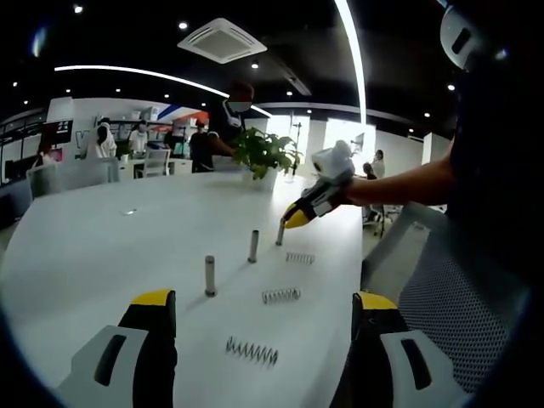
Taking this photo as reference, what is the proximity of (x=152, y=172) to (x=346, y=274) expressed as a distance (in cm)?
295.8

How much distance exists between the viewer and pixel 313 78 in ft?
10.545

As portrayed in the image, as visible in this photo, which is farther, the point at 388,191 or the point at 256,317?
the point at 388,191

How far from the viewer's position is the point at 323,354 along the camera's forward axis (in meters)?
0.144

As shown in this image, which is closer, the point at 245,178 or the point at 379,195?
the point at 379,195

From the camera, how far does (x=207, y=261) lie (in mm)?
197

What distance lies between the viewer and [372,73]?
2.240 metres

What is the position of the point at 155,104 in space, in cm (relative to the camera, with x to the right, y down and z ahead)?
(-299.6, -282.6, 343.6)

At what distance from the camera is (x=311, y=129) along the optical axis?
482.5 cm

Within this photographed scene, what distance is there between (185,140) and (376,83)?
4358 mm

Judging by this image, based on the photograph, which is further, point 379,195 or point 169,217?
point 169,217

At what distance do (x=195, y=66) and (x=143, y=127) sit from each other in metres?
1.811

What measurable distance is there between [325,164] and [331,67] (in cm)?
377.5

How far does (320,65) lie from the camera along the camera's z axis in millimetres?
2616

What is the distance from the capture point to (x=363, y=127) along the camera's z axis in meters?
4.115

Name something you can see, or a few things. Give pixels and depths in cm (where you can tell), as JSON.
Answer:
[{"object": "potted plant", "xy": [262, 153], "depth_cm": 85.3}, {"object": "ceiling vent", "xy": [223, 40]}]

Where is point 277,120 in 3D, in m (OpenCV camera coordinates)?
(0.288, -2.873, 5.197)

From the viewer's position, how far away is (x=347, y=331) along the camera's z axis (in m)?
0.174
